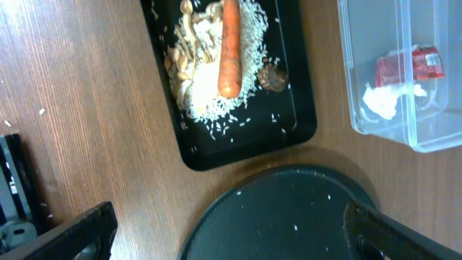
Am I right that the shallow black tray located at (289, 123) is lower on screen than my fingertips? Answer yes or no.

no

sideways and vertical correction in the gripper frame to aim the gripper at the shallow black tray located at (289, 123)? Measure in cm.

8.7 cm right and 7.3 cm down

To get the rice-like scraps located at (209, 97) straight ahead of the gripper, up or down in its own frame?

down

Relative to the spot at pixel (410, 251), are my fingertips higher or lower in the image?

higher

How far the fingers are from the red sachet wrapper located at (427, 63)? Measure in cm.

42.1 cm

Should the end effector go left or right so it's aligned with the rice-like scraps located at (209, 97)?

left

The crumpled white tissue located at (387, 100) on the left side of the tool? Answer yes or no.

no

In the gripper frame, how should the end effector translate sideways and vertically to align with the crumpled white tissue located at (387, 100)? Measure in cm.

21.8 cm right and 3.3 cm down

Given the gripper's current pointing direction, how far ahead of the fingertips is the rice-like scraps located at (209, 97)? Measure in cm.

23.0 cm

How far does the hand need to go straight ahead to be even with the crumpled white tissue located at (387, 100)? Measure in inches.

9.5 in

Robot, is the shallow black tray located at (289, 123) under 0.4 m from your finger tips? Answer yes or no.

yes

